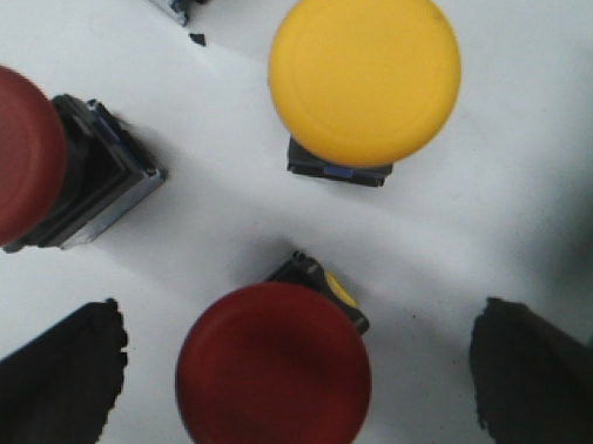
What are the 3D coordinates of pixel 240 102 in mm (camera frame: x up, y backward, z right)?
(39, -188, -18)

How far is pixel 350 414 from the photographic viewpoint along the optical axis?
0.374ft

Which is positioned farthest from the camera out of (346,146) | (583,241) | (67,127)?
(583,241)

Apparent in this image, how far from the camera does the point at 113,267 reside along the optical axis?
18.8 centimetres

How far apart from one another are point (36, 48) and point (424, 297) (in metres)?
0.150

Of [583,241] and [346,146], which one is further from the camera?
[583,241]

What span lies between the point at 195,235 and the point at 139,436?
0.217 ft

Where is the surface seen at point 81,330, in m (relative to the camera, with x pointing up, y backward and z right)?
(-0.018, -0.099, -0.036)

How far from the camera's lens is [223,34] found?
0.616ft

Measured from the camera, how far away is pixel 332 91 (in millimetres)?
112

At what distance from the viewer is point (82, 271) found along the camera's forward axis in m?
0.188

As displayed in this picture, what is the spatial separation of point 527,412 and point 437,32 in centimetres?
7.1

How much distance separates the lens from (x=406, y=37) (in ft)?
0.366

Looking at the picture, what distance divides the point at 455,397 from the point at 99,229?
12.4 cm

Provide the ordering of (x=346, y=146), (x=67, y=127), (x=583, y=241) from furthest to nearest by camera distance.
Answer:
1. (x=583, y=241)
2. (x=67, y=127)
3. (x=346, y=146)

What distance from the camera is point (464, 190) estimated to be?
0.608 feet

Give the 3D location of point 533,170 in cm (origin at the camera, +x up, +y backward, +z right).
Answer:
(1.6, -18.5, 7.6)

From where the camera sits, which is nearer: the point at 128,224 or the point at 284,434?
the point at 284,434

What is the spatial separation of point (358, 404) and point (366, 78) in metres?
0.064

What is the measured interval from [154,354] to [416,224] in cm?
9.4

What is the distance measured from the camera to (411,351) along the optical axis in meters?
0.185

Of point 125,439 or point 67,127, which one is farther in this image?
point 125,439

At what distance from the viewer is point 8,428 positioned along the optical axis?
74mm
